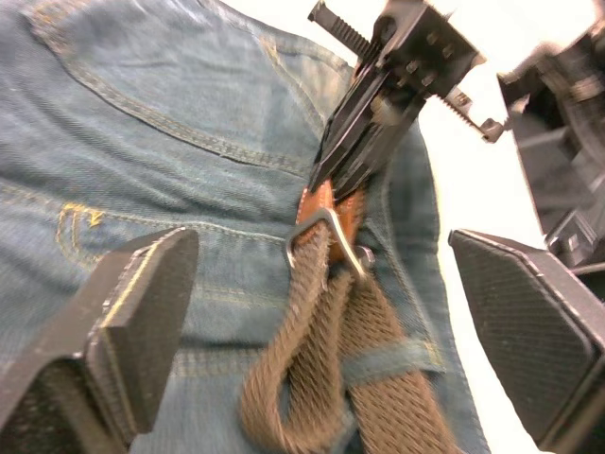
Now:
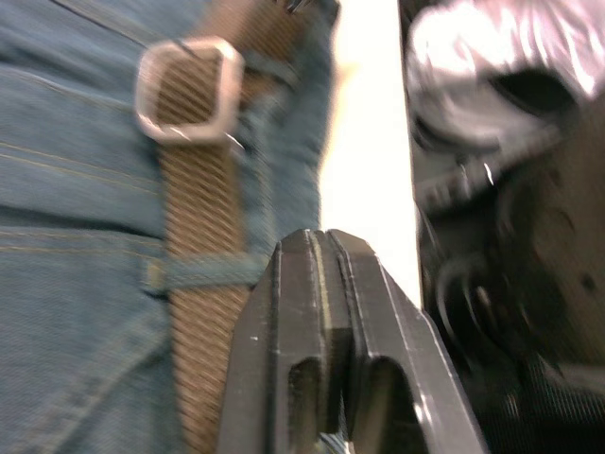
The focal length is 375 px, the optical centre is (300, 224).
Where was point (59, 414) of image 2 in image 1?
out of view
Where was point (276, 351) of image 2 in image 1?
on the gripper
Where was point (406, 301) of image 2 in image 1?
on the gripper
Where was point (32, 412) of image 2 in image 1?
out of view
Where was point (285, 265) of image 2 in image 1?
on the gripper
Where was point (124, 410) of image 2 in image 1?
out of view
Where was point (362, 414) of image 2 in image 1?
on the gripper
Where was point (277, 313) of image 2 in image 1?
on the gripper
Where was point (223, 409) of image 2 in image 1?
on the gripper
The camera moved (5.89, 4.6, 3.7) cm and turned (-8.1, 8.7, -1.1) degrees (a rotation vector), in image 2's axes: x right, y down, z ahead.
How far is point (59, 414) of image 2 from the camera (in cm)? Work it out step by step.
Same point in image 1: out of view, so can't triangulate
Estimated depth ≈ 10.8 cm
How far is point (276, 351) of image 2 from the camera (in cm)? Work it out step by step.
Same point in image 1: it moves with the camera, so can't triangulate
Estimated depth ≈ 5.7 cm
